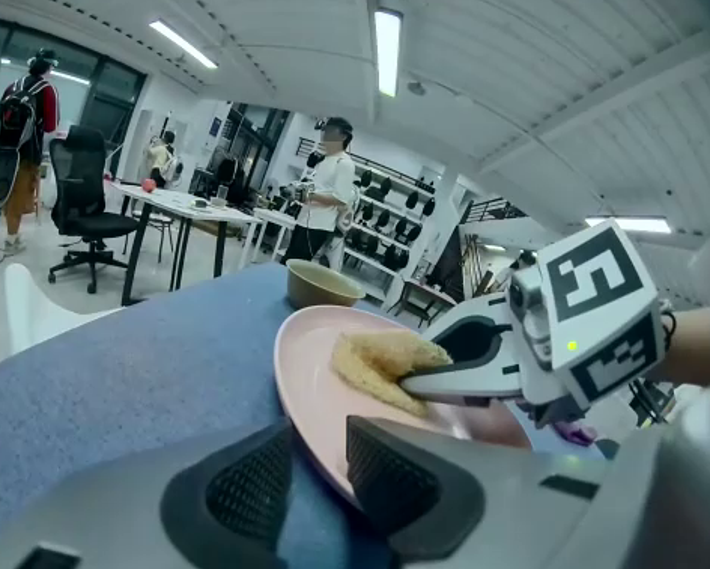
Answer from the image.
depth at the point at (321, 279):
0.348 metres
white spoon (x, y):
not visible
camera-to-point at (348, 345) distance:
0.189 metres
